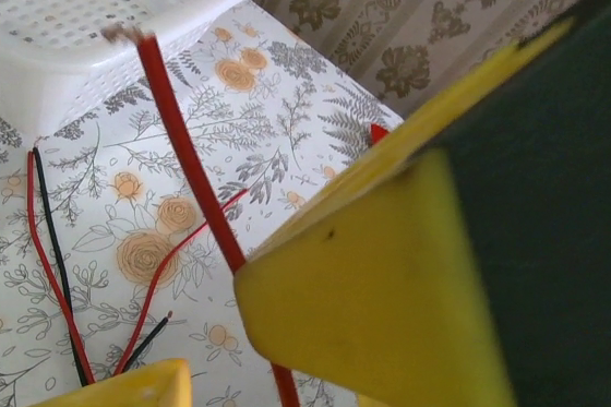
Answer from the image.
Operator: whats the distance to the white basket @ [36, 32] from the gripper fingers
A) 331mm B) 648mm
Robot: A
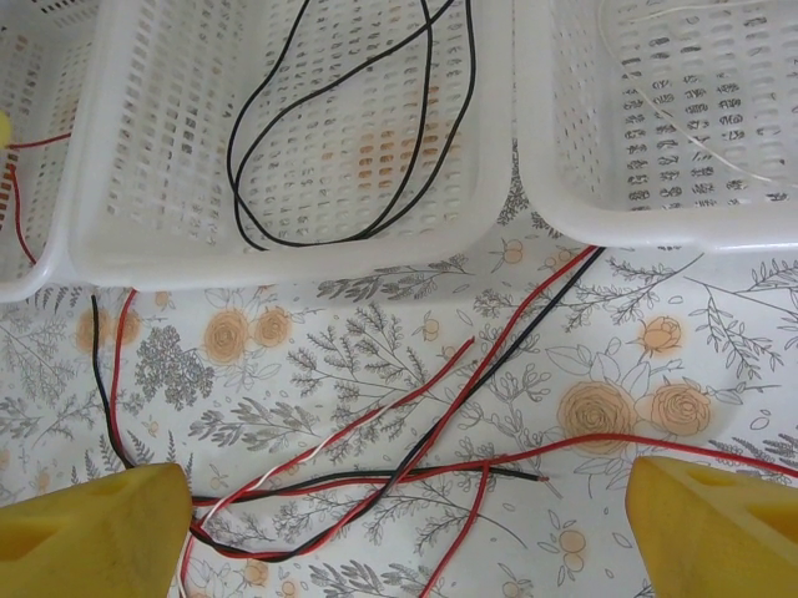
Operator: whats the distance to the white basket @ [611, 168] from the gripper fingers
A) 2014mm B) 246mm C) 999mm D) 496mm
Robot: B
